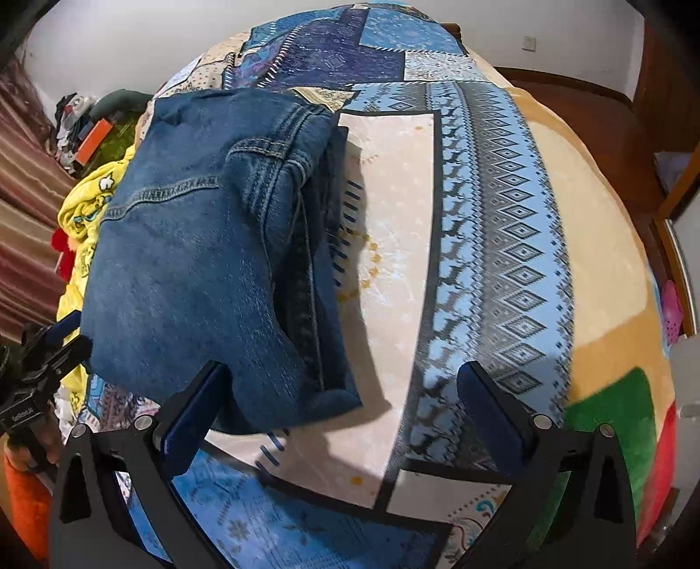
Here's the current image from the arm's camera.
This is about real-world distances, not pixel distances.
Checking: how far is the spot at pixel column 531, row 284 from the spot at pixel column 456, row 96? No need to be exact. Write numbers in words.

Twenty centimetres

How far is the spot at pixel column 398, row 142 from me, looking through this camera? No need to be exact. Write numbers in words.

Nineteen centimetres

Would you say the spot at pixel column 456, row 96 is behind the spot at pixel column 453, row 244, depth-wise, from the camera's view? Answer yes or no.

Yes

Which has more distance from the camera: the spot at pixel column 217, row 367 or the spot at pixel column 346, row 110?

The spot at pixel column 346, row 110

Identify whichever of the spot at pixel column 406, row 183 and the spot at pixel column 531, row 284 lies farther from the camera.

The spot at pixel column 406, row 183

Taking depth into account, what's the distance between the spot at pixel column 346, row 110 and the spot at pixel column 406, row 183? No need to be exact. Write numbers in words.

Twelve centimetres

